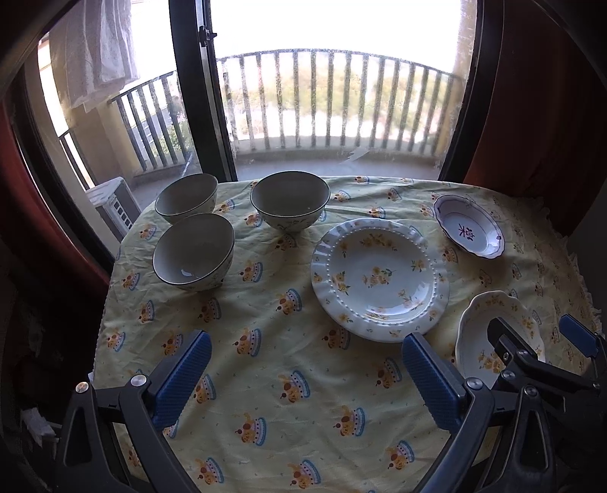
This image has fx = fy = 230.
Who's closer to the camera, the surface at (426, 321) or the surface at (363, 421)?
The surface at (363, 421).
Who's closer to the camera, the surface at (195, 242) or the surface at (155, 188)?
The surface at (195, 242).
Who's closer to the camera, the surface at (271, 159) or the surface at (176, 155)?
The surface at (271, 159).
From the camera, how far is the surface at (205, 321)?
Approximately 12 in.
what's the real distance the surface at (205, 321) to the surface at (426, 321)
Approximately 12 in.
